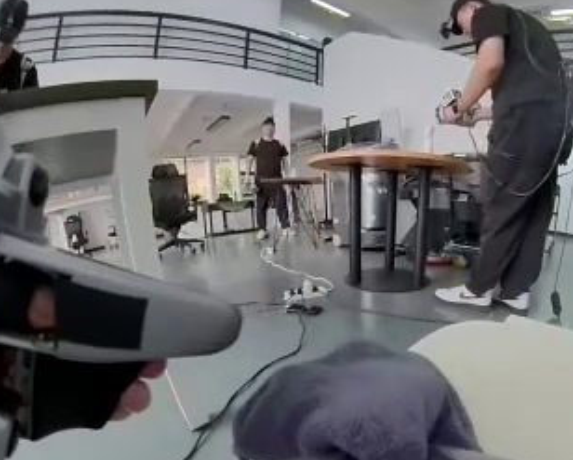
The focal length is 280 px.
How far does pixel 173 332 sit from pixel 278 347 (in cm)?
97.8

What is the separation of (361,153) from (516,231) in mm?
774

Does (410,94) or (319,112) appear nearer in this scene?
(410,94)

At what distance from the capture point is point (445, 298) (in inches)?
48.81

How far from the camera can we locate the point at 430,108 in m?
3.583

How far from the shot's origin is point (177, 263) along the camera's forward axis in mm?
3009

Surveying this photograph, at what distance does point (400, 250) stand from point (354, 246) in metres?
0.897

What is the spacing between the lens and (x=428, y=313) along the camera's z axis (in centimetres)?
112.9

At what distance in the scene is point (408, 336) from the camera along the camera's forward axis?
0.953 metres

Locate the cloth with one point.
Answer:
(356,408)

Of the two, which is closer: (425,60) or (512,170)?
(512,170)

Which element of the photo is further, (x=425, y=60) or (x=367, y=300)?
(x=425, y=60)

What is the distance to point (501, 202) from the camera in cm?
95.8

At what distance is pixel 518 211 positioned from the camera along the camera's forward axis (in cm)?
91.4

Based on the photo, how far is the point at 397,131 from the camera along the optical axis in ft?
12.148

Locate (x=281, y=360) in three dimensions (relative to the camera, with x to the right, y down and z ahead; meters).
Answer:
(-0.036, 0.436, 0.916)

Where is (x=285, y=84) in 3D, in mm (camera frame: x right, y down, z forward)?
(-139, -2755, 5504)

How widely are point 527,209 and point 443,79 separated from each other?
3352 mm
